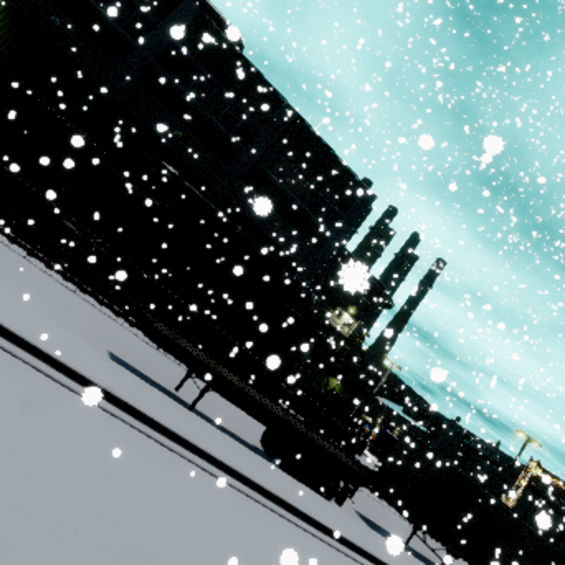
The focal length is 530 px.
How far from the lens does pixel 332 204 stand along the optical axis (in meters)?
34.6

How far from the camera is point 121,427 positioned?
1129 cm

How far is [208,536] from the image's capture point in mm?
9381

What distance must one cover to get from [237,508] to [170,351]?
625 centimetres

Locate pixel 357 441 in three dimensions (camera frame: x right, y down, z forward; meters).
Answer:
(7.17, 14.36, 49.89)

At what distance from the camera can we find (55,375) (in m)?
11.0

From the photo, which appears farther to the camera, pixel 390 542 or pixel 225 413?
pixel 225 413

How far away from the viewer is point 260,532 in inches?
447

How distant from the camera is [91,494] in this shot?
786 centimetres

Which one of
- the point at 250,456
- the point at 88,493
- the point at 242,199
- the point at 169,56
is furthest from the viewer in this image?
the point at 242,199

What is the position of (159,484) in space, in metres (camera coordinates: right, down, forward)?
(-2.06, 3.43, 9.90)

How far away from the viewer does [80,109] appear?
28.1 m

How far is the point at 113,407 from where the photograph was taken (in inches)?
464

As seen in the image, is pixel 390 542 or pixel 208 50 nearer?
pixel 390 542

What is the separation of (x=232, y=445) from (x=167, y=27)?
23.4m

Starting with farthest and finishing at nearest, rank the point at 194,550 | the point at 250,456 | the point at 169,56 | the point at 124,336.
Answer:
the point at 169,56
the point at 124,336
the point at 250,456
the point at 194,550

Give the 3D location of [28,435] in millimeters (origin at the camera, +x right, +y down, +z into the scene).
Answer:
(-3504, 2083, 8183)

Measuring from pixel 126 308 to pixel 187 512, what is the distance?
53.7ft

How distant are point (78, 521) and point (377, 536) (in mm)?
13928

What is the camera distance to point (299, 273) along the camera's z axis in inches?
1364

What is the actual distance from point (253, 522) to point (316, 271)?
2410cm

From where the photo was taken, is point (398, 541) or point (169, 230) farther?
point (169, 230)

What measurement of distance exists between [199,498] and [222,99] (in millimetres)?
25180
